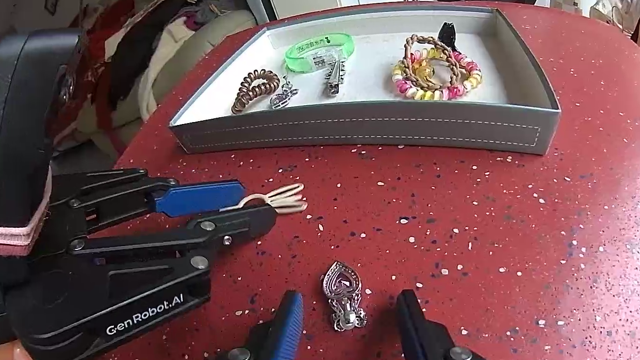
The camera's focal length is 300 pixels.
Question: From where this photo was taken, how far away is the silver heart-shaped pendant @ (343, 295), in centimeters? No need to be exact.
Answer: 13 centimeters or so.

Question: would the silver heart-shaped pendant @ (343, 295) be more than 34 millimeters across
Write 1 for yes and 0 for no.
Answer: 0

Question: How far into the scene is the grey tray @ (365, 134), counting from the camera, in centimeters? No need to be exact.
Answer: I'd estimate 18 centimeters.

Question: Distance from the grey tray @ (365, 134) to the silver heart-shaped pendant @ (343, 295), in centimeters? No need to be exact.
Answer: roughly 10 centimeters

